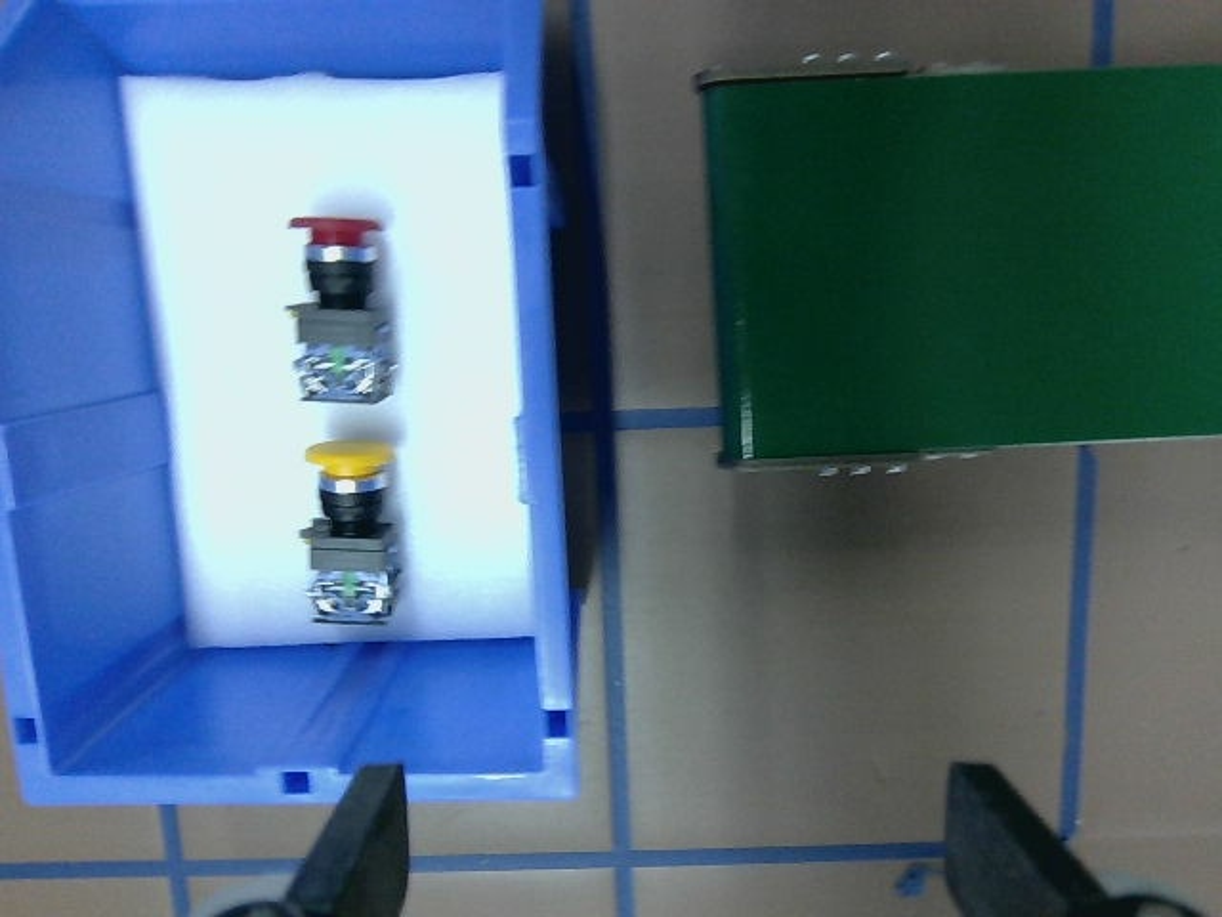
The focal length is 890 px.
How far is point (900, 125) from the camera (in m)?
0.35
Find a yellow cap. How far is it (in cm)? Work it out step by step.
Pixel: (340, 457)
Opposite edges: (306, 458), (392, 458)
Size in the image = 392 − 306 = 86 px
Actual size ≈ 3.6 cm
Distance from the camera = focal length × actual size ÷ size in the image = 890 × 3.6 ÷ 86 = 37.3 cm
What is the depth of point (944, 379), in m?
0.37
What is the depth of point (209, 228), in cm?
38.9
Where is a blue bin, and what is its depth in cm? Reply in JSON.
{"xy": [128, 715], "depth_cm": 36.2}
